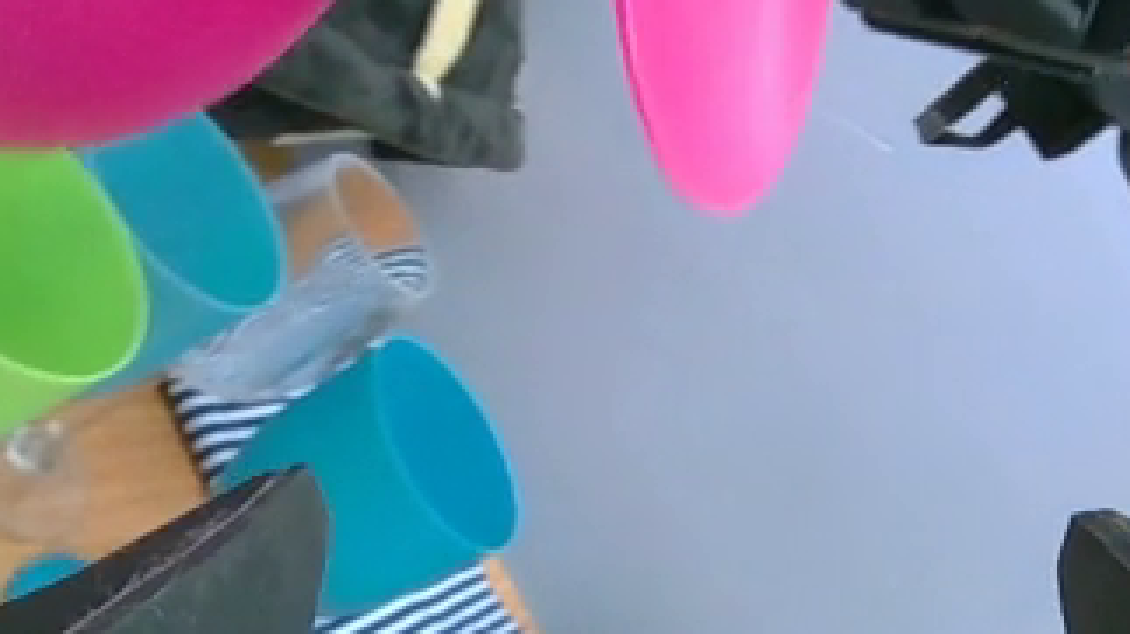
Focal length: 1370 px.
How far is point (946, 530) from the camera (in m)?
0.860
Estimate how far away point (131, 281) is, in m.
0.350
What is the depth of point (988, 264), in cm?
85.0
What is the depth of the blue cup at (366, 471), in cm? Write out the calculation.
Actual span: about 7.5 cm
Endpoints: (313, 389), (437, 580)
Span in the image = sqrt((437 - 313)^2 + (580 - 389)^2) = 228 px
Depth = focal length * actual span / span in the image = 1370 * 7.5 / 228 = 45.1 cm
